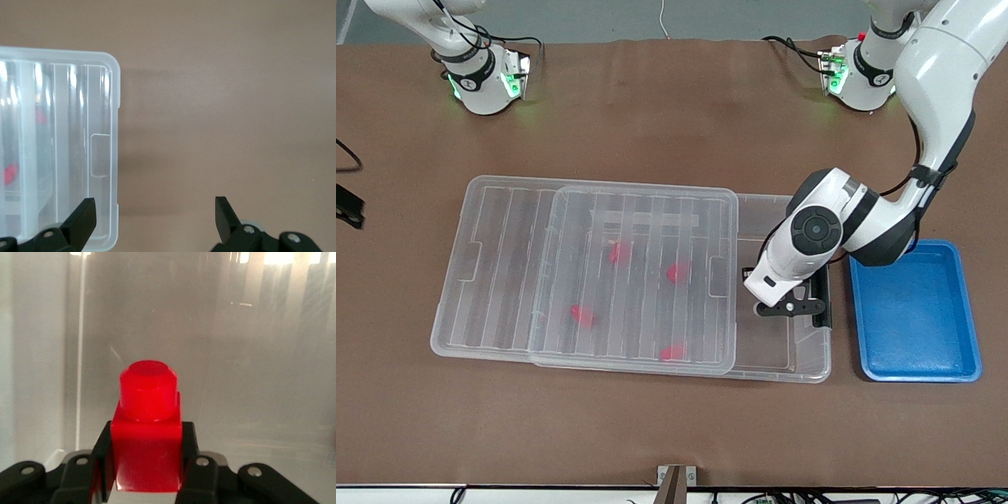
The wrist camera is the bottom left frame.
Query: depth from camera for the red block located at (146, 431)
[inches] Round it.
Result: 5 in.
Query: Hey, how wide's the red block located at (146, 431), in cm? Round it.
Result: 3 cm.
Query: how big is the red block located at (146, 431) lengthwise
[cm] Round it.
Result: 6 cm.
